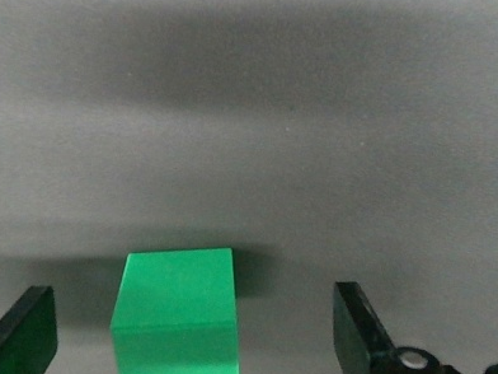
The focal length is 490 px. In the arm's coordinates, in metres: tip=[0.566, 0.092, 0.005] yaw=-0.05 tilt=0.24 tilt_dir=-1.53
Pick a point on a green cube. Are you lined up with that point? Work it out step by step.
Green cube: at (177, 347)
Going straight down, the gripper lands at: (196, 317)
Gap right in the picture ≈ -0.004 m
Gap up in the picture ≈ 0.010 m (measured in the arm's xy plane; from this camera angle, the point appears below the landing spot)
Picture right, in the arm's axes = (cos(yaw), sin(yaw)) = (cos(-0.05), sin(-0.05)) = (0.999, -0.050)
Picture up, in the arm's axes = (-sin(yaw), cos(yaw)) = (0.050, 0.999)
Move = gap right * picture right + gap up * picture up = -0.004 * (0.999, -0.050) + 0.010 * (0.050, 0.999) = (-0.003, 0.010) m
New position = tip + move = (0.566, 0.092) + (-0.003, 0.010) = (0.563, 0.102) m
Distance to move = sqrt((-0.003)^2 + 0.010^2) = 0.010 m
Lined up (within 0.02 m)? 0.010 < 0.02, so yes
